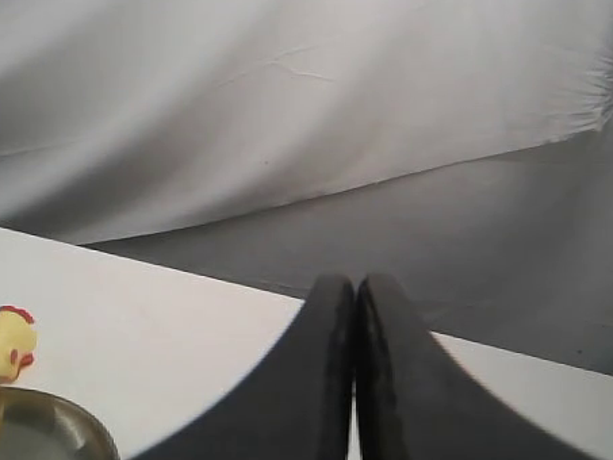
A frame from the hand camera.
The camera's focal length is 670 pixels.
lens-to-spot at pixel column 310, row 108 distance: 103 cm
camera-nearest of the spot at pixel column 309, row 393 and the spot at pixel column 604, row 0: the spot at pixel column 309, row 393
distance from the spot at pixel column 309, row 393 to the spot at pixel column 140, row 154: 114 cm
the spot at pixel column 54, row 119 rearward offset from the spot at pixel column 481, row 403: 113 cm
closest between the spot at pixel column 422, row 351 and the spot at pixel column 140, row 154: the spot at pixel column 422, row 351
